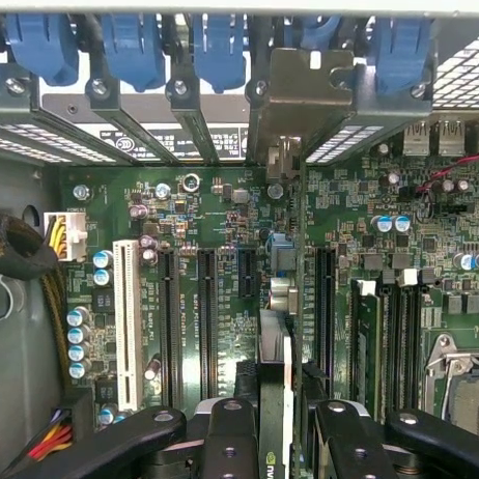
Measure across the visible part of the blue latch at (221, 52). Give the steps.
Physical size ≈ 1.1 cm
Opposite edges: (194, 53), (242, 52)
Size in pixels = √((242 - 194)² + (53 - 52)²) = 48 px
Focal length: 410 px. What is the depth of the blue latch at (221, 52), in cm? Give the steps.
Distance from the camera = focal length · physical size / size in pixels = 410 · 1.1 / 48 = 9.4 cm
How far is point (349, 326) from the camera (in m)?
0.220
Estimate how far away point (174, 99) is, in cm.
10.4
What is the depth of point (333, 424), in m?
0.095
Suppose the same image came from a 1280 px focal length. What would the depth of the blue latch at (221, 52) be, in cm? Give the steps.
Distance from the camera = focal length · physical size / size in pixels = 1280 · 1.1 / 48 = 29.3 cm
